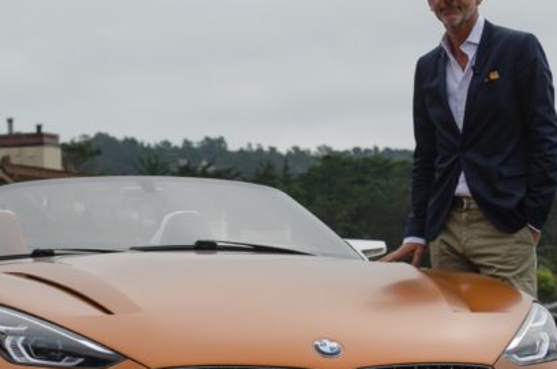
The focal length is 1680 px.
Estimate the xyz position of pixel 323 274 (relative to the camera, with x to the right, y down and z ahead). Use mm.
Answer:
(149, 298, 5599)

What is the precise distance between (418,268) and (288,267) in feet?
1.92

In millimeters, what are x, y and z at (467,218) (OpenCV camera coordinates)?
(762, 138, 6848)

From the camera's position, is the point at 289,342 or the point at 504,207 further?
the point at 504,207

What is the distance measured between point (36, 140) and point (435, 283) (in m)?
69.0

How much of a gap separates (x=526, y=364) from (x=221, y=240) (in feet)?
4.80

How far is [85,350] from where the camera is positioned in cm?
481

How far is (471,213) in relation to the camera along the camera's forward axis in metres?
6.85

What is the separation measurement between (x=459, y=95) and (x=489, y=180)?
393 mm

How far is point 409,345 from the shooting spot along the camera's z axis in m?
4.97

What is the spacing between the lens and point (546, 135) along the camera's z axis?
6740mm

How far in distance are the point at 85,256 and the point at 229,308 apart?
2.87 ft

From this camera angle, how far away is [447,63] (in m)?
6.96

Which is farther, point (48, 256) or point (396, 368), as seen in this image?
point (48, 256)

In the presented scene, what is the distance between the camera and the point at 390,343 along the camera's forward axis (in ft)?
16.2

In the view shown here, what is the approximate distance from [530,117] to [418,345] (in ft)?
6.64

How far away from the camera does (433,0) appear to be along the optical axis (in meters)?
6.83

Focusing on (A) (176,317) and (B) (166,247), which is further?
(B) (166,247)

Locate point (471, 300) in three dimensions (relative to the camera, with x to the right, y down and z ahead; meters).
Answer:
(0.63, 0.38, 5.49)

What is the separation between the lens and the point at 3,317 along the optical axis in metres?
4.99

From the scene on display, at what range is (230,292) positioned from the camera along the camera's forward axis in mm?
5226
